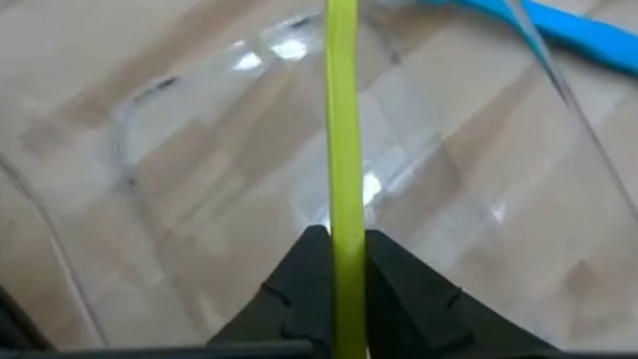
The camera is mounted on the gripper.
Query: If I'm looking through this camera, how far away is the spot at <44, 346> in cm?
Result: 21.1 centimetres
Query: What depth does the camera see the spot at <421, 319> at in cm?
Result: 6.7 centimetres
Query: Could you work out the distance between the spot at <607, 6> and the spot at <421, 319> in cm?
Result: 26.2 centimetres
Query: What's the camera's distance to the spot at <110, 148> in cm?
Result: 22.1 centimetres
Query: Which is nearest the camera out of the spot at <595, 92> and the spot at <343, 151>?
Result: The spot at <343, 151>
